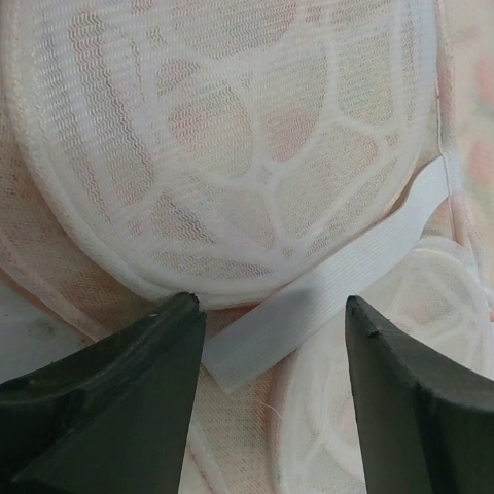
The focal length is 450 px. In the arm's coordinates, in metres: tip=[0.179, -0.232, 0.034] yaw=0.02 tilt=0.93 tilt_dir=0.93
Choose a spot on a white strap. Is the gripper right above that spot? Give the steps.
White strap: pixel (256, 342)
Where the gripper would land: (232, 288)
Offset right in the picture ~ 0.007 m
Offset up in the picture ~ -0.022 m
Picture right, in the arm's axes = (cos(yaw), sin(yaw)) = (cos(0.02), sin(0.02)) = (1.000, 0.020)
Picture up, in the arm's axes = (-sin(yaw), cos(yaw)) = (-0.020, 1.000)
Move = offset right * picture right + offset up * picture up = 0.007 * (1.000, 0.020) + (-0.022) * (-0.020, 1.000) = (0.007, -0.022) m
Goal = tip + move = (0.179, -0.232) + (0.007, -0.022) = (0.186, -0.254) m
Distance to move = sqrt(0.007**2 + (-0.022)**2) = 0.023 m
Lined up (within 0.02 m)? 0.023 >= 0.02, so no
